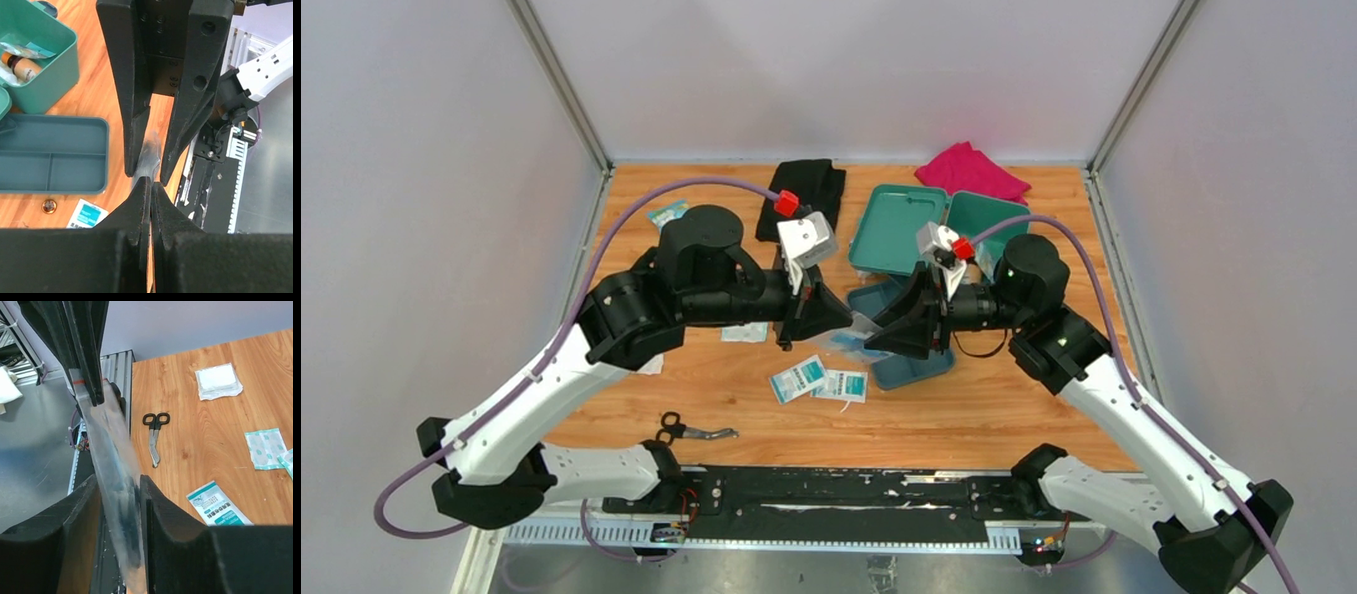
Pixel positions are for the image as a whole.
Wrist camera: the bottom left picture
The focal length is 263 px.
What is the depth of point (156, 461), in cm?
53.3
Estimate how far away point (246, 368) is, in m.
0.62
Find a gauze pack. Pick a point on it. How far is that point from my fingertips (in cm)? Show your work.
Where the fingertips would meet: pixel (119, 480), depth: about 14.9 cm
Gauze pack: pixel (218, 380), depth: about 60.8 cm
Forward = object depth - fingertip depth = 60.8 - 14.9 = 45.9 cm
Right of the fingertips: about 21.2 cm
Down from the fingertips: about -17.1 cm
Distance = sqrt(forward^2 + right^2 + down^2) = sqrt(45.9^2 + 21.2^2 + (-17.1)^2) = 53.4 cm
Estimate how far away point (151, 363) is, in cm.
73.4
